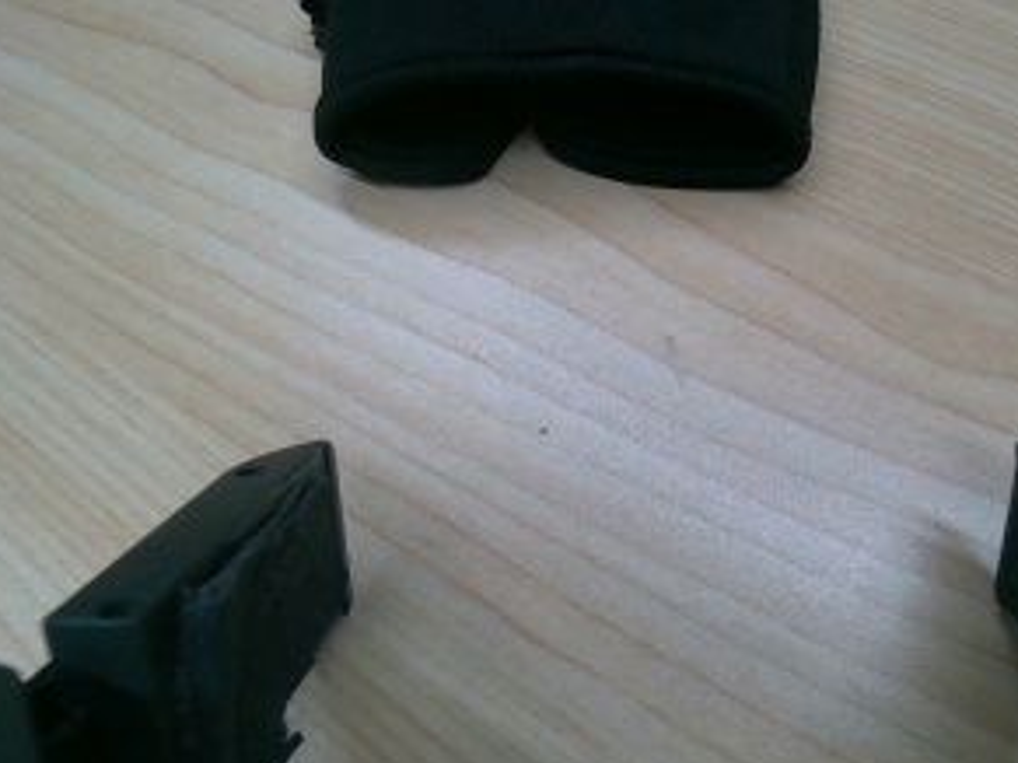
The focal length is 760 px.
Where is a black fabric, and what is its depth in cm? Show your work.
Position in the image: (414, 54)
Opposite edges: (323, 94), (813, 94)
Size in pixels = 813 - 323 = 490 px
True size ≈ 8.2 cm
Distance = focal length × true size / size in pixels = 760 × 8.2 / 490 = 12.7 cm
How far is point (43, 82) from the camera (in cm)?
14.6
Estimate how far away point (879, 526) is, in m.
0.105
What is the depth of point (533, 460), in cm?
11.0
